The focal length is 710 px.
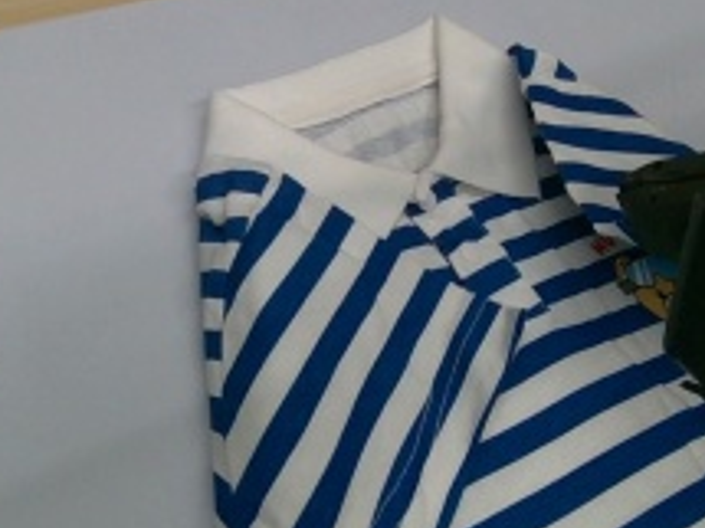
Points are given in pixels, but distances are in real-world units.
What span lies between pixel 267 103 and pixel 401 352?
4.15 inches

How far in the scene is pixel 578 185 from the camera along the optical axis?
0.885 ft

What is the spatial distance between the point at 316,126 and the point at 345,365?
3.85 inches

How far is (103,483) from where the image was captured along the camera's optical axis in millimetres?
190

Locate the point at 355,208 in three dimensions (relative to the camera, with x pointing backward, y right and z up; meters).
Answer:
(-0.251, 0.001, 0.020)

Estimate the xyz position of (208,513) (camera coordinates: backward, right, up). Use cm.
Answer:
(-19.4, -3.9, -6.7)

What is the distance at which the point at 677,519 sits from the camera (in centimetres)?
22.9

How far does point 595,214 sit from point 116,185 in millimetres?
172

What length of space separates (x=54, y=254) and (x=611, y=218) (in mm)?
196

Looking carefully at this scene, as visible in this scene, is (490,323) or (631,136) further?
(631,136)

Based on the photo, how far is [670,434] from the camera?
0.796 feet

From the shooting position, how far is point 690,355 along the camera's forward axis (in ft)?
0.304

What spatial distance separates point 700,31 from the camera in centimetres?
36.3

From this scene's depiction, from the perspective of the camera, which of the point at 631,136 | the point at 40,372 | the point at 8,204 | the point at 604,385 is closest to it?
the point at 40,372

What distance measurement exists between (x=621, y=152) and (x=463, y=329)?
101mm

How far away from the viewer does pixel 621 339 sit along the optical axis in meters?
0.256

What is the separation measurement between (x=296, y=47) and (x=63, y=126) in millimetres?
102

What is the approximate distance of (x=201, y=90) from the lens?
26.8 cm

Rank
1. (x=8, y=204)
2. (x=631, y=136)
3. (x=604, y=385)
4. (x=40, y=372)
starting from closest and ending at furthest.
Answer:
(x=40, y=372) < (x=8, y=204) < (x=604, y=385) < (x=631, y=136)

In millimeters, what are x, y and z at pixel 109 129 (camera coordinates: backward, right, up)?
(-248, -88, 49)

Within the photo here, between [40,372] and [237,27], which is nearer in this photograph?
[40,372]

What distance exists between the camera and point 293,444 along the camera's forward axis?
7.58 inches

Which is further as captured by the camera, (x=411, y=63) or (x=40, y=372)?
(x=411, y=63)
